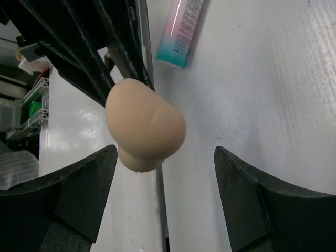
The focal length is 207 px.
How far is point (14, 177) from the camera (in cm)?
90.0
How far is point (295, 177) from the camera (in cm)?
20.9
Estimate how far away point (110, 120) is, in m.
0.08
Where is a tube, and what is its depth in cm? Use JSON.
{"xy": [184, 31], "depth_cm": 29.1}
